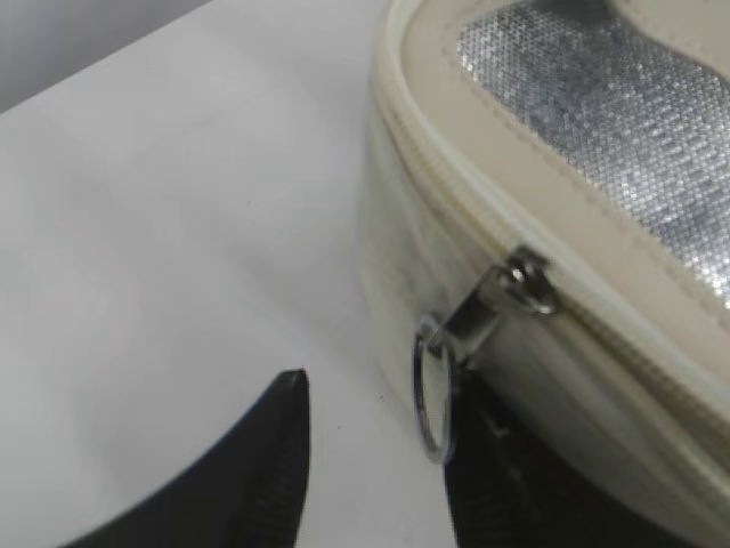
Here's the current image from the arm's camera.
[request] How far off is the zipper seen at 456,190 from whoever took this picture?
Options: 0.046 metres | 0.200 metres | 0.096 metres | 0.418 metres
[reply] 0.096 metres
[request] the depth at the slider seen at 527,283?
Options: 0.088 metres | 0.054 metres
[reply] 0.088 metres
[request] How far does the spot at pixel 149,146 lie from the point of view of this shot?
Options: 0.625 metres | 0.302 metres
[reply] 0.302 metres
